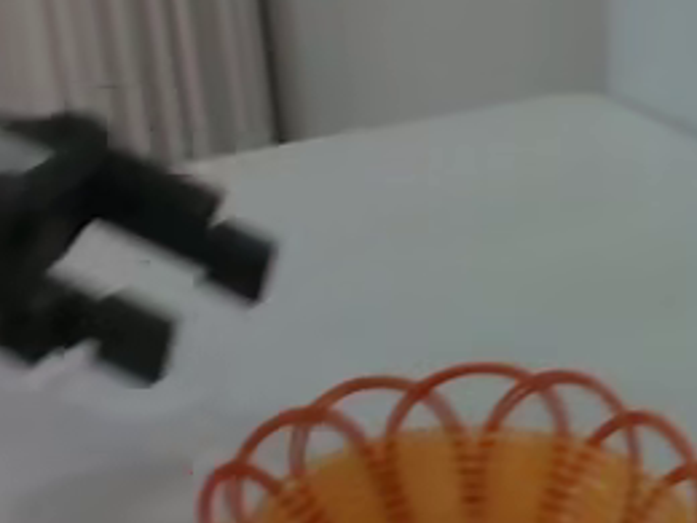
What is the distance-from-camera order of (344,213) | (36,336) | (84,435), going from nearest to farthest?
(36,336) → (84,435) → (344,213)

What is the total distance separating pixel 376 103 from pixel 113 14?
349 mm

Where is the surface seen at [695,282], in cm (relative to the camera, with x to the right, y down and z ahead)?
(13.5, 0.8, 62.3)

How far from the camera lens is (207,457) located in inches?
20.92

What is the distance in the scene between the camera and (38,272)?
16.53 inches

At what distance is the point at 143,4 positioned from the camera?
1738 millimetres

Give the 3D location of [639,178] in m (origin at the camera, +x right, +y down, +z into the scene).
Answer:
(0.134, -0.039, 0.740)

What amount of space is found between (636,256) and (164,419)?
0.689 ft

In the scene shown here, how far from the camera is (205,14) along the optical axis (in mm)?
1769

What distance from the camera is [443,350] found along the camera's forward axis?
587 mm

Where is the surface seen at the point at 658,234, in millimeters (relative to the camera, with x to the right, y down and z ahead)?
(130, -11, 675)

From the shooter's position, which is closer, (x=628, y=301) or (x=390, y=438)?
(x=390, y=438)

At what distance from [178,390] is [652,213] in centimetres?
23.4

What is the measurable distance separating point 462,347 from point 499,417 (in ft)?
0.436

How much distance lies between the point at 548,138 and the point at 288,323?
9.25 inches

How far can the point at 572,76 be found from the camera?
1.117 meters

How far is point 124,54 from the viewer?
174.8 centimetres

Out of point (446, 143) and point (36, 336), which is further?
point (446, 143)

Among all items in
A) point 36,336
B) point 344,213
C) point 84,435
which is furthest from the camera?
point 344,213

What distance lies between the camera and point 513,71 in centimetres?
122.0

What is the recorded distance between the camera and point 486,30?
4.112 ft

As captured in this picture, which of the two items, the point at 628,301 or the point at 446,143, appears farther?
the point at 446,143

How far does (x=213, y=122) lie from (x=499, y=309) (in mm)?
1238
